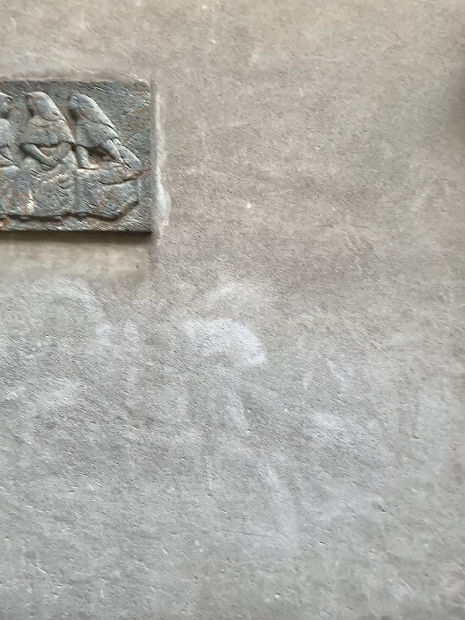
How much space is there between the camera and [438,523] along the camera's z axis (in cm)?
199

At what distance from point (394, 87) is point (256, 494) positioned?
5.62ft

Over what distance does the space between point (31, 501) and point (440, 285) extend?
179cm

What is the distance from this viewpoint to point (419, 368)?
6.66 ft

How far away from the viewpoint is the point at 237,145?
6.74 ft

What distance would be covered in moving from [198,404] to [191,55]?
1.38m

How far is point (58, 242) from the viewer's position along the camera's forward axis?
6.54ft

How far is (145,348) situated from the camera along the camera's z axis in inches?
78.8

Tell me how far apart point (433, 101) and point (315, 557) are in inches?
73.4

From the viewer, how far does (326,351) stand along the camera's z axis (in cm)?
203

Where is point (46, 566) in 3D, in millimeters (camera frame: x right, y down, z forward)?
(-703, 999, 1954)

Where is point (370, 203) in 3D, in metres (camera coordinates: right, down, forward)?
(0.56, -0.40, 2.07)

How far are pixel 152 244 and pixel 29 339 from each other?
597mm

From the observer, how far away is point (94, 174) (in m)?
1.98

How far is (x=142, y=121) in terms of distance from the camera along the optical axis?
79.8 inches

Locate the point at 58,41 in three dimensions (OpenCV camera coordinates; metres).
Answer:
(-0.69, -1.04, 2.04)

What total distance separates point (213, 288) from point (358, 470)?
0.91 metres

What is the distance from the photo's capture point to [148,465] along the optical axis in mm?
1984
